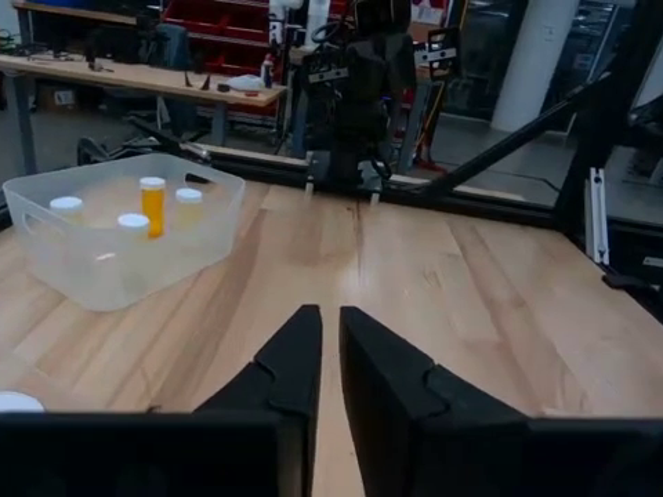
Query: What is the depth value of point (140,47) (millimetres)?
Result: 2758 mm.
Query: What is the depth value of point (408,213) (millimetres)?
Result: 739 mm.
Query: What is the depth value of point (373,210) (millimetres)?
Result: 723 mm.
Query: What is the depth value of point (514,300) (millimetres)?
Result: 523 mm.
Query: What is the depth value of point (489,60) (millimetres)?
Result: 4634 mm.
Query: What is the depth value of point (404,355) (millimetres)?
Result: 79 mm.
